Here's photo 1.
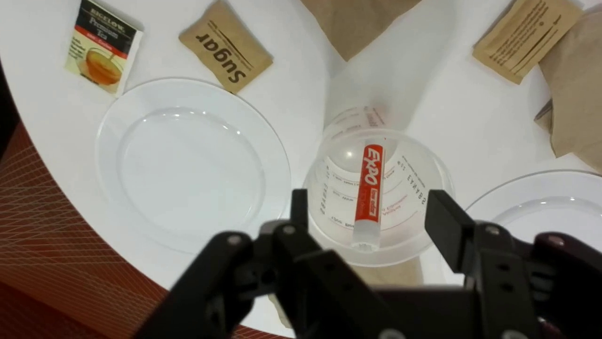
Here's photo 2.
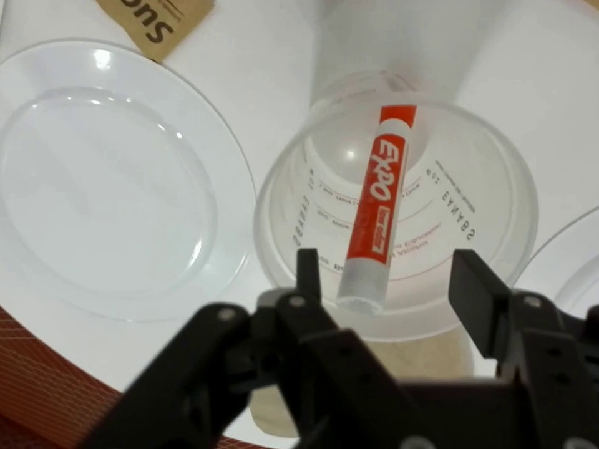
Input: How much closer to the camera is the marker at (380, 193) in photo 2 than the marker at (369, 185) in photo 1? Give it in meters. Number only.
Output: 0.055
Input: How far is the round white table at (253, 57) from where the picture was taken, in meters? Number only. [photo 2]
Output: 0.237
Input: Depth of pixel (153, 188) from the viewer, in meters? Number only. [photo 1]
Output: 0.334
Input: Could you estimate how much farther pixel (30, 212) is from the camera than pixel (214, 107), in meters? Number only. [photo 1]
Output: 0.408
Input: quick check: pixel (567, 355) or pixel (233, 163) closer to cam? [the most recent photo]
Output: pixel (567, 355)
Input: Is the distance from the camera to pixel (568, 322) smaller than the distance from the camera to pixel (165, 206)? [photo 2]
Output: Yes
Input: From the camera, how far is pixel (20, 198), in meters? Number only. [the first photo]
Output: 0.693
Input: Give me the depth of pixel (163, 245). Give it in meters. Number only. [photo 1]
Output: 0.371
